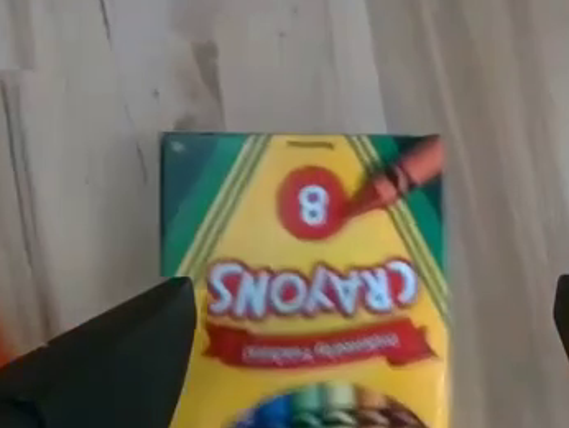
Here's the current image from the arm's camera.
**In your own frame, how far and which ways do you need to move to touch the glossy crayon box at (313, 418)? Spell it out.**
Two centimetres left, three centimetres down, zero centimetres forward

